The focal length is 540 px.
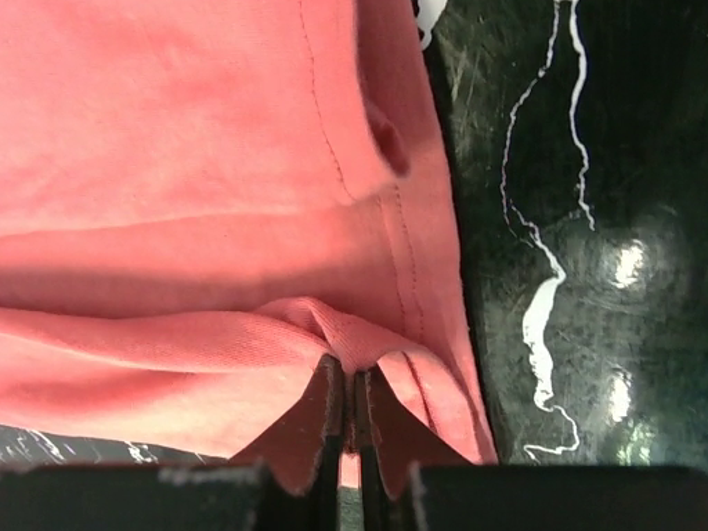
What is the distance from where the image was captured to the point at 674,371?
13.4 cm

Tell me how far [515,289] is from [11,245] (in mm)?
192

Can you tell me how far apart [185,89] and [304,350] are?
7.9cm

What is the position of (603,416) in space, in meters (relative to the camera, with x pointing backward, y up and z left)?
(-0.152, -0.043, -0.071)

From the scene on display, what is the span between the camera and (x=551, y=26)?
0.335ft

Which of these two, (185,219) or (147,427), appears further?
(147,427)

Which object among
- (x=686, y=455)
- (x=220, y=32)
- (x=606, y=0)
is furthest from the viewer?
(x=686, y=455)

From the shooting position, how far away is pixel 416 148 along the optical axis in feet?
0.410

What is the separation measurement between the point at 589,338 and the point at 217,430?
15.1 cm

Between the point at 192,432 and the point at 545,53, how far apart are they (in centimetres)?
19.6

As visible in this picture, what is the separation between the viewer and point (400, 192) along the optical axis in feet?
0.437

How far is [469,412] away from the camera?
6.40 inches

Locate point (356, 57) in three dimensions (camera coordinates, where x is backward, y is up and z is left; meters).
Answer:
(-0.114, 0.043, 0.000)

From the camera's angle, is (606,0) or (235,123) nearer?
(606,0)

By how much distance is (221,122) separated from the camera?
13.8cm

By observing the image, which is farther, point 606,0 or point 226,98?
point 226,98

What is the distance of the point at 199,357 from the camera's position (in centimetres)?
18.1

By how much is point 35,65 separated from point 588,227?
0.154 metres

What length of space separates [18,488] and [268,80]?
0.110 m

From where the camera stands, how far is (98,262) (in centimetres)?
19.7

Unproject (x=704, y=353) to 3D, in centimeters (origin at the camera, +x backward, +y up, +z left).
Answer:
(-12.8, -2.1, -8.5)

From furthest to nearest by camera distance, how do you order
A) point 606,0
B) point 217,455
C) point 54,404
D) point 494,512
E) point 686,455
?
point 54,404 > point 217,455 > point 686,455 > point 606,0 > point 494,512

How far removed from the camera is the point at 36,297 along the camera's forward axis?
22.4cm
